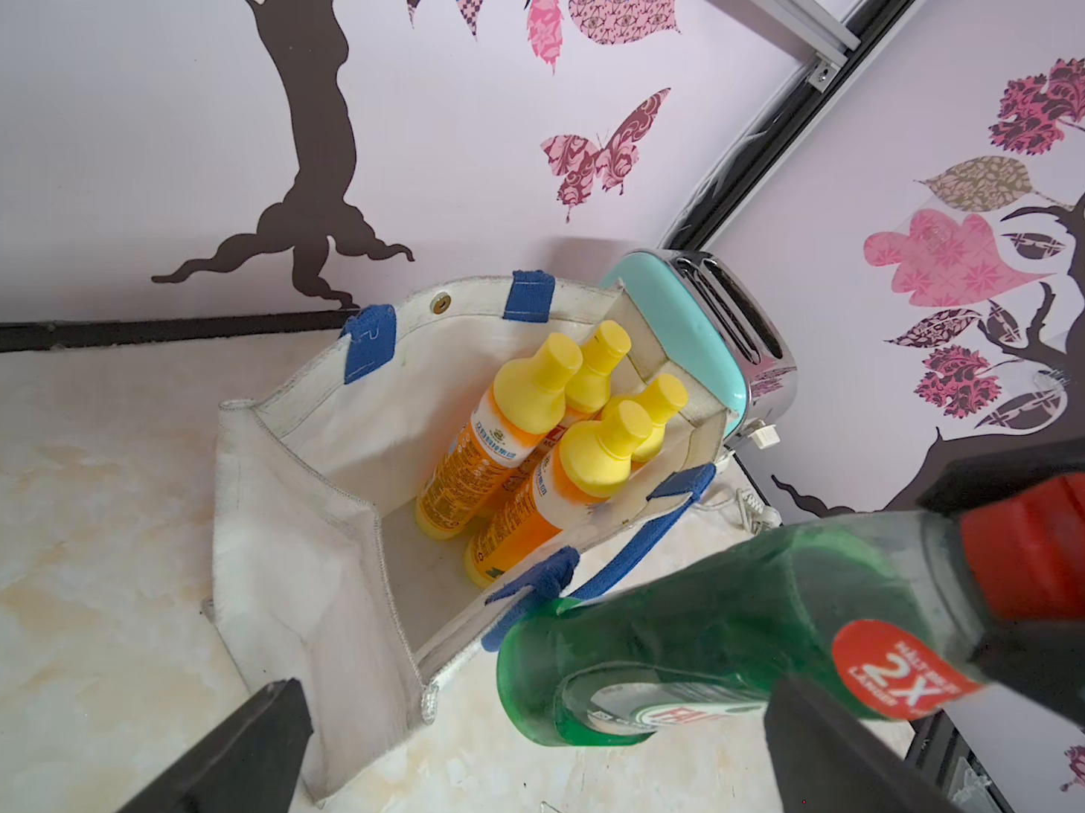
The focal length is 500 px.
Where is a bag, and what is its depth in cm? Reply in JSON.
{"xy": [376, 658], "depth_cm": 21.4}
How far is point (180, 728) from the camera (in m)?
0.320
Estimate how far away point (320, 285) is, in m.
0.554
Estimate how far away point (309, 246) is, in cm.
51.2
